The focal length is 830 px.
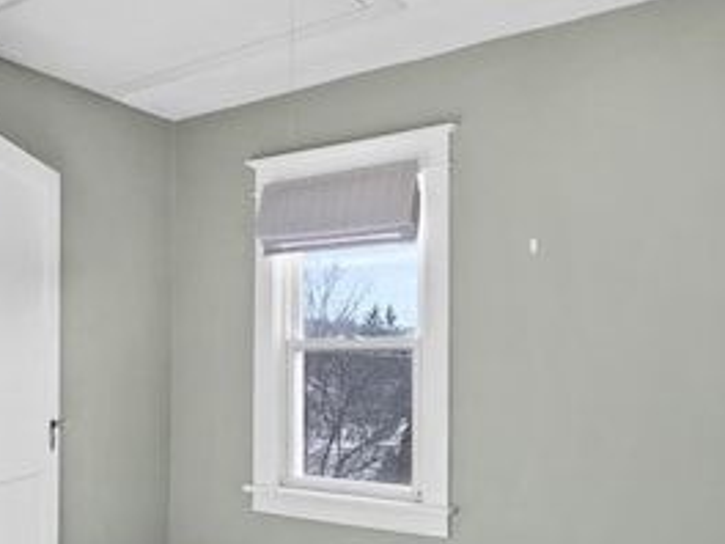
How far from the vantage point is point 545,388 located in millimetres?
3256

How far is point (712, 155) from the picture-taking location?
3030 millimetres

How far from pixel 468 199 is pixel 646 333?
92 cm

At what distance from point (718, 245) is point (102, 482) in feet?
9.39

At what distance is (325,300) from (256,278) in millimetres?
376

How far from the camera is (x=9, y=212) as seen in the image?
10.8 ft

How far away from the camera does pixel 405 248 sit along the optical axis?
372 centimetres

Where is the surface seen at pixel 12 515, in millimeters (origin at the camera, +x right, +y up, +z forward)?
(-1414, -981, 3162)

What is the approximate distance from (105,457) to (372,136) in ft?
6.51

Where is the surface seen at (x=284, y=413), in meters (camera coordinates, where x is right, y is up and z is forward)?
(-0.39, -0.70, 3.97)

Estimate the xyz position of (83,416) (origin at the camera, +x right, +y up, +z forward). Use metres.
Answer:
(-1.33, -0.69, 3.81)

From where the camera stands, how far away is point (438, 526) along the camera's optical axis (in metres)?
3.39

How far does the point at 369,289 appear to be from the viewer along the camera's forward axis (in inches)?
151

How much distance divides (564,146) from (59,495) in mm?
2635

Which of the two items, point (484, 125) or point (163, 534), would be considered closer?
point (484, 125)

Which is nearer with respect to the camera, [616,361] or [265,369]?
[616,361]

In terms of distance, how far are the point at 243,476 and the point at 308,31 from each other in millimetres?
2094

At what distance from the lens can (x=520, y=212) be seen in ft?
11.1

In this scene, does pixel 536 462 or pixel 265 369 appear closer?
pixel 536 462

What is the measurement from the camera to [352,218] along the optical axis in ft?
11.8

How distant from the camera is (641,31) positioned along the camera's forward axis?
3218 millimetres
